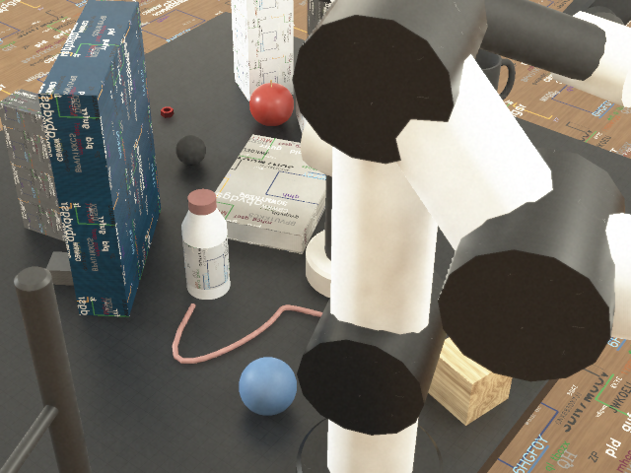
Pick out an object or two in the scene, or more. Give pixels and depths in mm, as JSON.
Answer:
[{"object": "book", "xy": [271, 195], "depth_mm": 1221}]

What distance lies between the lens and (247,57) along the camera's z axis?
1401 millimetres

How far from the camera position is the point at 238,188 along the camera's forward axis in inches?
48.49

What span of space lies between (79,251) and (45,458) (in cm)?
21.7

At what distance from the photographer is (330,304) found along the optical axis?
2.527 ft

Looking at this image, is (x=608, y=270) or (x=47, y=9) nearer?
(x=608, y=270)

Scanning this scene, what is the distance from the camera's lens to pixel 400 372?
2.413ft

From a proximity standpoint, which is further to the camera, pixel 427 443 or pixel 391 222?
pixel 427 443

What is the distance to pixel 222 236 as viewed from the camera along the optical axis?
3.510ft

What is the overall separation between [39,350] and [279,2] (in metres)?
0.943

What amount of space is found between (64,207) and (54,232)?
20.1cm

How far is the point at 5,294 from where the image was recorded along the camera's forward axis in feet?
3.662

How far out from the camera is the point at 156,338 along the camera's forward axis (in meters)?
1.063

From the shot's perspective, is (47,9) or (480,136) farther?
(47,9)

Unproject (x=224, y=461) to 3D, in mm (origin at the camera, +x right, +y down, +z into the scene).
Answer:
(-86, 212, 935)

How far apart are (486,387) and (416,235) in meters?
0.318

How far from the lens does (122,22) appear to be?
40.54 inches

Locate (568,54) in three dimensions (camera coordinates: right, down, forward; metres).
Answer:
(0.260, -0.187, 1.022)
